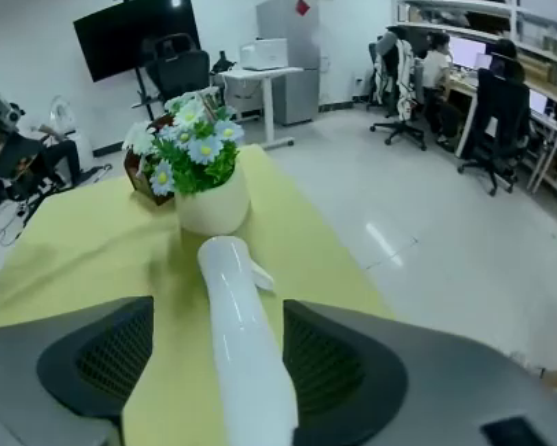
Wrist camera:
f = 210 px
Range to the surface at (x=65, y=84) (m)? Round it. 1.3 meters
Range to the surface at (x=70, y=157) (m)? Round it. 1.4 meters
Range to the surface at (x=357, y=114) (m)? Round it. 2.7 meters
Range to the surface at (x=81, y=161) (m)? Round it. 1.8 meters
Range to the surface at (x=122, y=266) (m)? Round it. 0.2 meters
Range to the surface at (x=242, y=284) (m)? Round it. 0.2 meters
